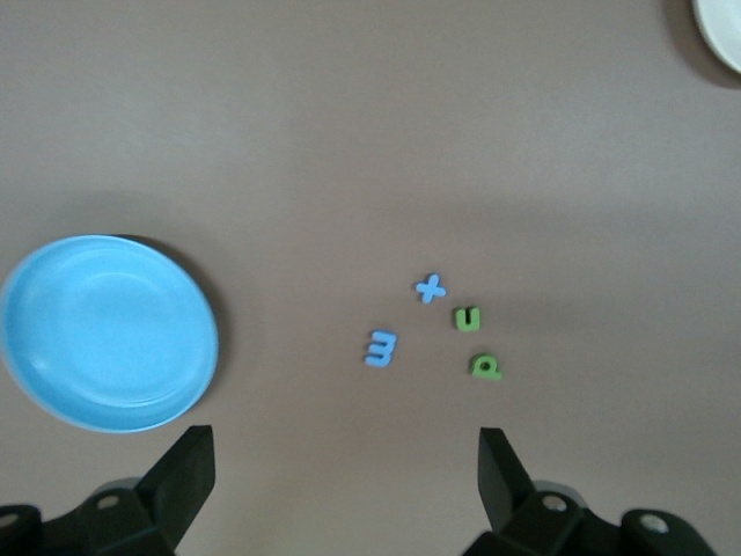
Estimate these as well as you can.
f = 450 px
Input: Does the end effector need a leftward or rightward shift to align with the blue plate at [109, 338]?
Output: Left
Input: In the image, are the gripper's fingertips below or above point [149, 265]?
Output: Below
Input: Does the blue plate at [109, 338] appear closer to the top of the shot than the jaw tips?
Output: Yes
